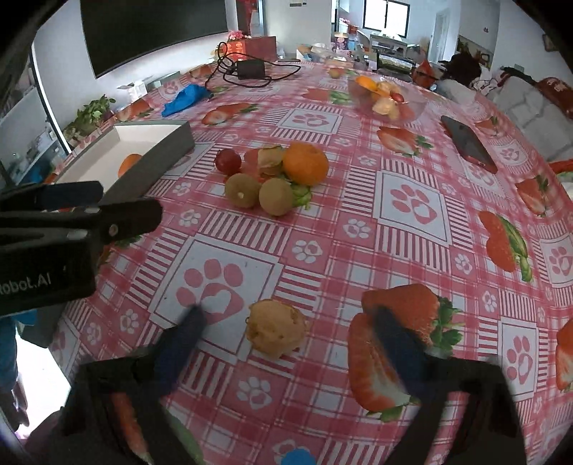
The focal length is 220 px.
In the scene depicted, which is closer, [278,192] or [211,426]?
[211,426]

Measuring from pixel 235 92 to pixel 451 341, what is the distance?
0.475 metres

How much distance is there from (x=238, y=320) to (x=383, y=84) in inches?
14.59

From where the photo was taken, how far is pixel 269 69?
0.465 m

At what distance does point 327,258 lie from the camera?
0.142 meters

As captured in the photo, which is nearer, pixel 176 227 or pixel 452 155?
pixel 176 227

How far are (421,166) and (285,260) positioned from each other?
0.187 meters

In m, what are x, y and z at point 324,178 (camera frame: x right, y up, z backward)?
(0.032, 0.057, -0.186)

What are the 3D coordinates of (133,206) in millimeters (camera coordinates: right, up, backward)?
(-73, 18, -85)

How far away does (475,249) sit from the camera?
143mm

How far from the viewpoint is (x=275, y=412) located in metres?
0.089

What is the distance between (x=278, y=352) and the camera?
3.83 inches

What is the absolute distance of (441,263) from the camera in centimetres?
13.7

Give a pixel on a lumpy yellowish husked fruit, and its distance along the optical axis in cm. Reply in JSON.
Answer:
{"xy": [277, 333], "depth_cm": 9.4}

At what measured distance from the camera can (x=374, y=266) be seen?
137mm

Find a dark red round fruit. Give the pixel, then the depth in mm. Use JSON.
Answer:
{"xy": [228, 161], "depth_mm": 180}

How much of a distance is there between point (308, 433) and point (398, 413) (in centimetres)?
5.1

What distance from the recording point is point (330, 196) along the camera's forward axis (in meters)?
0.174

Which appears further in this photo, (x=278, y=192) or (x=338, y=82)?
(x=338, y=82)
